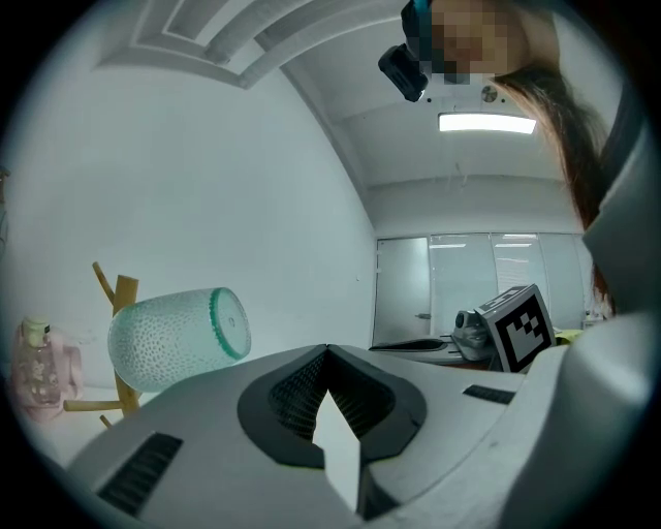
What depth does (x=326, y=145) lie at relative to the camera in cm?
119.4

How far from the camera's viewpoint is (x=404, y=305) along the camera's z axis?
2372 millimetres

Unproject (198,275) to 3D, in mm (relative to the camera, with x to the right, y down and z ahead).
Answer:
(-421, 34, 409)

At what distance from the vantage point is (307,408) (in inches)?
2.73

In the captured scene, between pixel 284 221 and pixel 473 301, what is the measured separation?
9.470 feet

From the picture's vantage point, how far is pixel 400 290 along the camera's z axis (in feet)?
8.041

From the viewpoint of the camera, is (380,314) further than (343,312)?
Yes

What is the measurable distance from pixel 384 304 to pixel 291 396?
8.746ft

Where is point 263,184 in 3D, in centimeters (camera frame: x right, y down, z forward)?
(-31.0, -37.1, 64.1)

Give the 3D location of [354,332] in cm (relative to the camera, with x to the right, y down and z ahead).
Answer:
(27.0, 77.2, 168.8)

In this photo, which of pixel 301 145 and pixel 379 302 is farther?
pixel 379 302

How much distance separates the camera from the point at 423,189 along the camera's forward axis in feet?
8.389

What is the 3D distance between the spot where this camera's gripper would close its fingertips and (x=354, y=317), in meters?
1.702

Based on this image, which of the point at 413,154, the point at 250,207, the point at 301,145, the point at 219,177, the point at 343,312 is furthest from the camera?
the point at 413,154

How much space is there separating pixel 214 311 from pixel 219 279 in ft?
1.647

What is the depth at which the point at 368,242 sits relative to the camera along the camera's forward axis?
2.316 m

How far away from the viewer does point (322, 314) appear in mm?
1093

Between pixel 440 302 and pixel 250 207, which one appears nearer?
pixel 250 207

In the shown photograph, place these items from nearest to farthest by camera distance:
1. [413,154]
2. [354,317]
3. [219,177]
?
[219,177]
[354,317]
[413,154]

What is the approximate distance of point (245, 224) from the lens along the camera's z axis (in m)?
0.569

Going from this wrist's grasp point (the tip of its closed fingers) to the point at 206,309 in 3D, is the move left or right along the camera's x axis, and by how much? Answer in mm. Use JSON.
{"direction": "left", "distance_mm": 84}

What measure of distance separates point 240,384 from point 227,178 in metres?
0.673

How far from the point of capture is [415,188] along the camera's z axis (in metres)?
2.623

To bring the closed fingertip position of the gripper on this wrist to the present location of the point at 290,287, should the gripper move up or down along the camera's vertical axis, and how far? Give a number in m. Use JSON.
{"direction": "down", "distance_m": 0.069}

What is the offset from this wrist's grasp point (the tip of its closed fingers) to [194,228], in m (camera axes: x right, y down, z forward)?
(-0.439, -0.167, 0.285)

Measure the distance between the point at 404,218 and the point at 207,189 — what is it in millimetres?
2871

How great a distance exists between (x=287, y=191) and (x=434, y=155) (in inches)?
103.59
